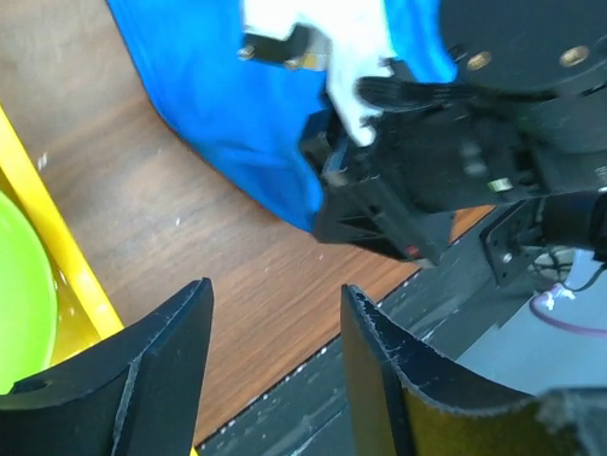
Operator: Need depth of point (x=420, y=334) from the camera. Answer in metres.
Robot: 0.453 metres
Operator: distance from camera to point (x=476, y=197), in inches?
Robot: 7.9 inches
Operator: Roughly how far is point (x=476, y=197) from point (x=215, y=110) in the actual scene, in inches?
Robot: 7.4 inches
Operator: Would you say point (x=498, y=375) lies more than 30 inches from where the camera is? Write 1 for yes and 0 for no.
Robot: 0
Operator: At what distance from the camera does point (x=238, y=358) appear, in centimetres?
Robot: 35.8 centimetres
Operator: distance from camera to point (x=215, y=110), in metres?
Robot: 0.317 metres
